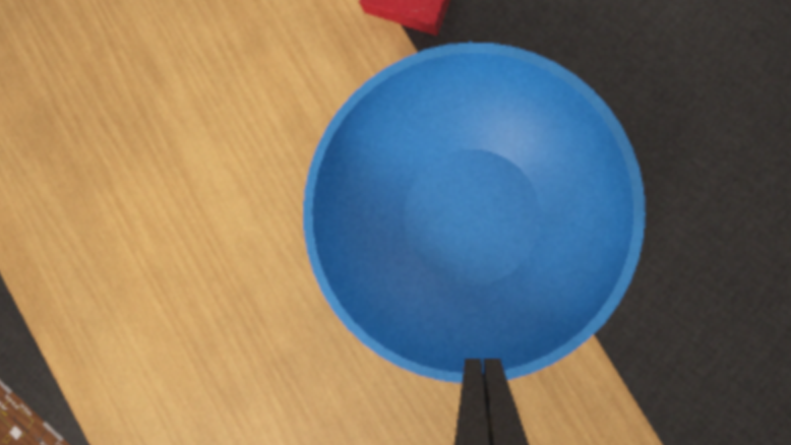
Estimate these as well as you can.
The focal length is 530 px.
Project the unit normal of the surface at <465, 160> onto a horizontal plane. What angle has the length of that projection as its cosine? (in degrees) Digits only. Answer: 89
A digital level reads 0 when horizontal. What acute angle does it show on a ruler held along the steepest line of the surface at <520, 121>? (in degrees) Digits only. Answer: 38
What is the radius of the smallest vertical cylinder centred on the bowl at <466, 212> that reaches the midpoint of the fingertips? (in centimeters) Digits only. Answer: 4.6
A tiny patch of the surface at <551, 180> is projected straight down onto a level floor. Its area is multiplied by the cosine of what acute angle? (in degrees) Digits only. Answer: 32
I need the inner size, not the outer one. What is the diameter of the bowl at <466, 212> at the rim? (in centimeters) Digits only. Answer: 12.7
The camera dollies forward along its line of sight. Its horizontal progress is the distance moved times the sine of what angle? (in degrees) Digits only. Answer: 11
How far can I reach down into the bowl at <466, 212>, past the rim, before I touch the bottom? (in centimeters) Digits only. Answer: 3.8
